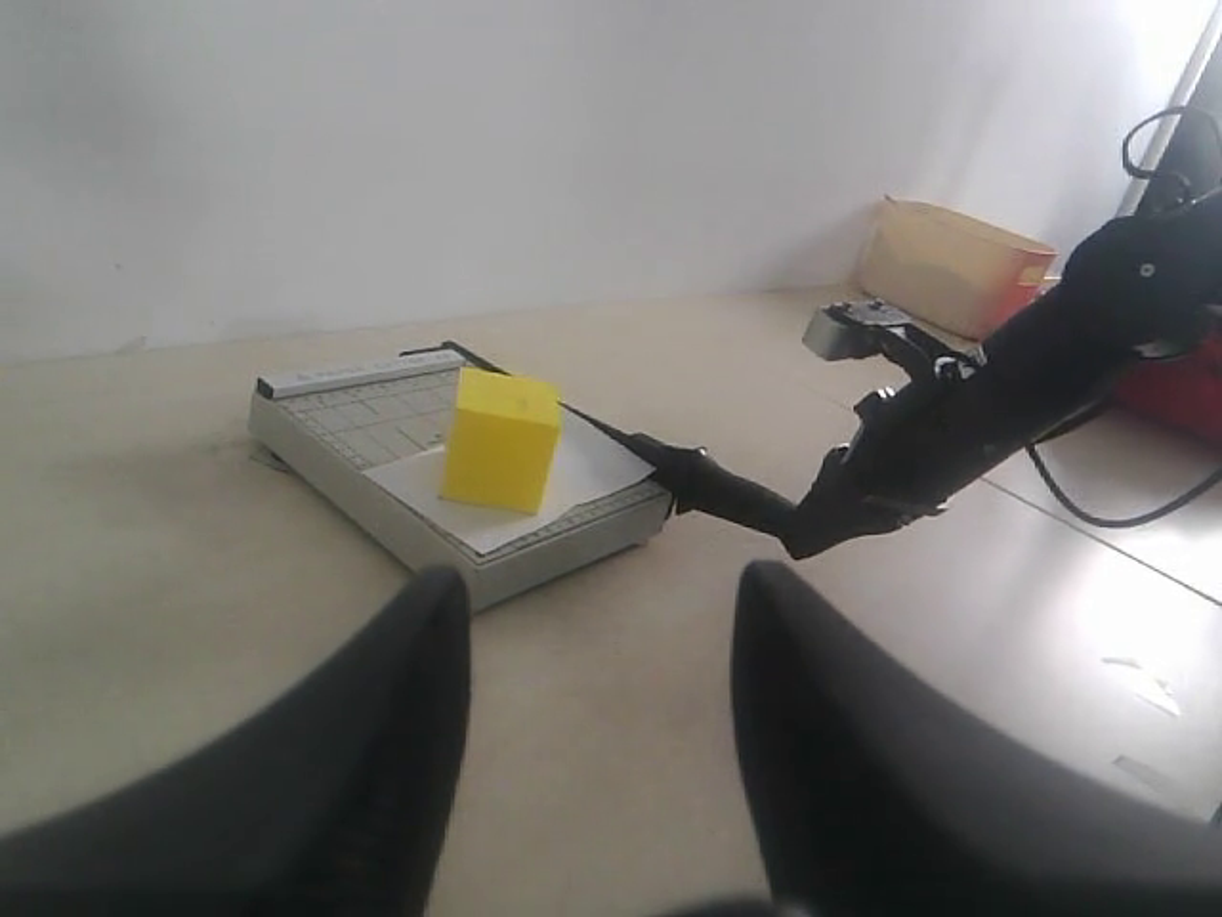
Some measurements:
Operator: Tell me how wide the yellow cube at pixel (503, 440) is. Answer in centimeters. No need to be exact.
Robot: It's about 6 cm across.
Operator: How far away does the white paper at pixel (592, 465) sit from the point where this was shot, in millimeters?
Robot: Roughly 620 mm.
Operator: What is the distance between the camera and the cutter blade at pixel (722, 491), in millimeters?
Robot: The cutter blade at pixel (722, 491) sits about 591 mm away.
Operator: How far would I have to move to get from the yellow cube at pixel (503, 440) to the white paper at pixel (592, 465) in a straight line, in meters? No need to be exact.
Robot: Straight line: 0.11 m.
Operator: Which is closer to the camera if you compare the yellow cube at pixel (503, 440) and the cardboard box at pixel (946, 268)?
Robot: Closer: the yellow cube
